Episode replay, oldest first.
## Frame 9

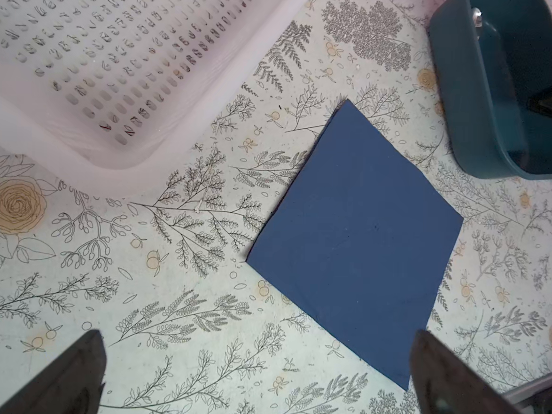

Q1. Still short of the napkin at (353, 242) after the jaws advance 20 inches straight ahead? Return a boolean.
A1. False

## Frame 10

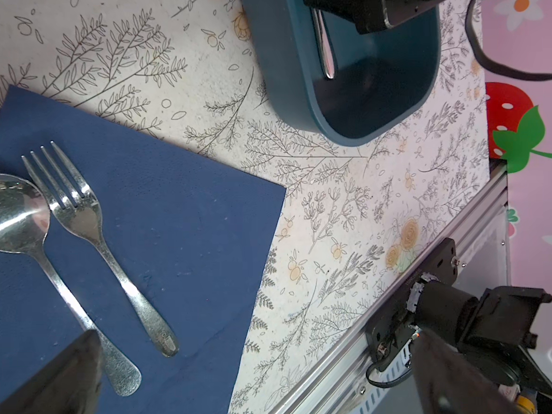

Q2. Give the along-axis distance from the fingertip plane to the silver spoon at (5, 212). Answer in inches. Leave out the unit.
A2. 3.0

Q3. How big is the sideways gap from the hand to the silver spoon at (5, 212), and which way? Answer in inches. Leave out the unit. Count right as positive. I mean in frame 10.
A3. -5.1

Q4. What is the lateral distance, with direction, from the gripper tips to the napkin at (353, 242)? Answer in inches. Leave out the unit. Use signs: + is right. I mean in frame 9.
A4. 4.0

